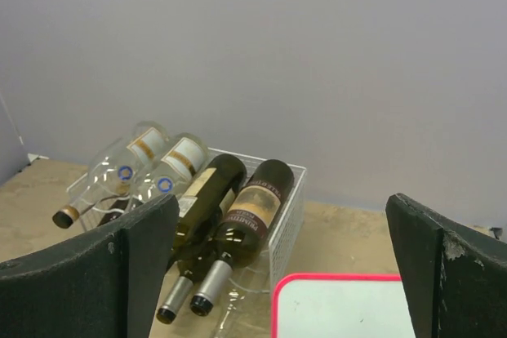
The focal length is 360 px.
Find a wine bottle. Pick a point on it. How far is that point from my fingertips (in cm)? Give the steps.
Where the fingertips would meet: at (281, 200), depth ~ 15.0 cm
Wine bottle: at (239, 235), depth ~ 49.8 cm
Forward = object depth - fingertip depth = 49.8 - 15.0 = 34.8 cm
Right of the fingertips ~ -6.3 cm
Down from the fingertips ~ 8.5 cm
Straight-line distance = sqrt(forward**2 + right**2 + down**2) = sqrt(34.8**2 + (-6.3)**2 + 8.5**2) = 36.4 cm
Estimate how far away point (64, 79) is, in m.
0.770
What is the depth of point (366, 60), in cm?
61.7
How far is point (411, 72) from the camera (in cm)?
61.3
